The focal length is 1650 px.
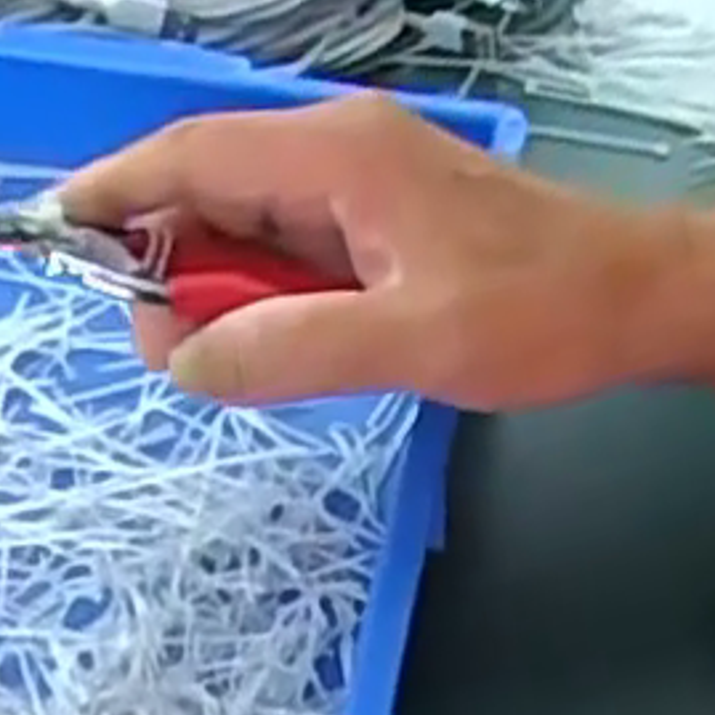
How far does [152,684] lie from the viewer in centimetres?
41.5

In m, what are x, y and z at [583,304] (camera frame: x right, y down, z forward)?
(0.054, -0.013, 0.392)

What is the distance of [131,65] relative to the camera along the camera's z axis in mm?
573

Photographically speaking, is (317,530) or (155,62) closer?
(317,530)

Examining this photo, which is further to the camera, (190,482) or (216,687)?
(190,482)

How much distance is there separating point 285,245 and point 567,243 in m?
0.087

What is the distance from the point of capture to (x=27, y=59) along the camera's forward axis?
0.575 metres

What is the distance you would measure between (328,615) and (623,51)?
289mm

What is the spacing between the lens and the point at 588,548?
53.3 cm

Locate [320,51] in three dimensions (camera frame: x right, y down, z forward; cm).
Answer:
(-1.3, -11.3, 63.0)

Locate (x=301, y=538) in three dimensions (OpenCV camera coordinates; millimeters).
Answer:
(-15, 50, 459)

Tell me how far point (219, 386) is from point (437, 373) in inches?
1.99

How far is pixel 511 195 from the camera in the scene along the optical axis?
1.313ft

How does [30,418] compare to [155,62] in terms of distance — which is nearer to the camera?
[30,418]

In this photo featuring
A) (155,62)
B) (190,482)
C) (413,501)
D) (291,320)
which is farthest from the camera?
(155,62)

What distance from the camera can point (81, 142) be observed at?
584 millimetres

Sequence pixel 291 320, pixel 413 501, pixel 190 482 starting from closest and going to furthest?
pixel 291 320 < pixel 413 501 < pixel 190 482

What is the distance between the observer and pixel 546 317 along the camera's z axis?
0.391m

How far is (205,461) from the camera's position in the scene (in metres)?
0.476

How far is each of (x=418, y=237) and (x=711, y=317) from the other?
0.254 ft

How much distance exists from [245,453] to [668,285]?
14.1 cm

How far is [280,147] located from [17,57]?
0.203 m

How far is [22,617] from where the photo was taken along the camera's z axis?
44.2 cm
